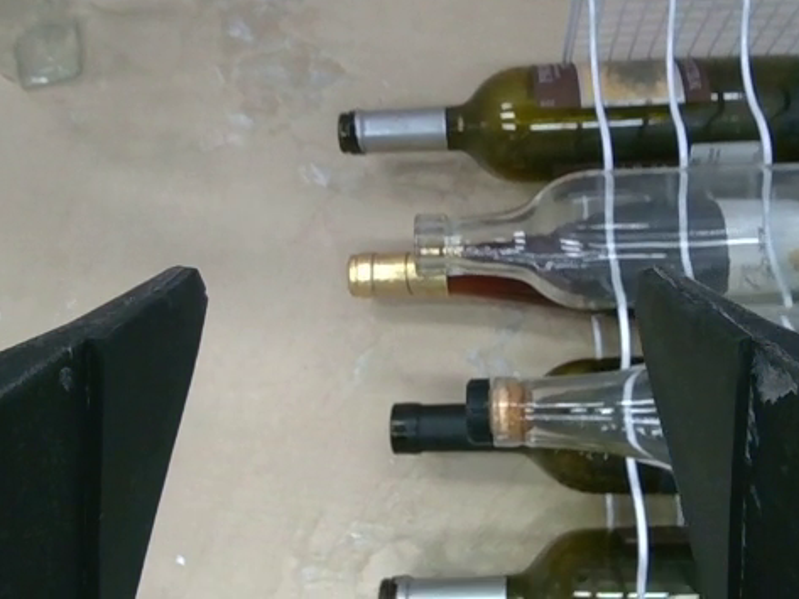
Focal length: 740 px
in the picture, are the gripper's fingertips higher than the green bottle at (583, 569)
yes
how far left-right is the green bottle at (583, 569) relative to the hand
8.3cm to the right
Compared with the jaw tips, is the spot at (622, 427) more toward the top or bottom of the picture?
bottom
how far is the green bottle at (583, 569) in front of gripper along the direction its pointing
~0.7cm
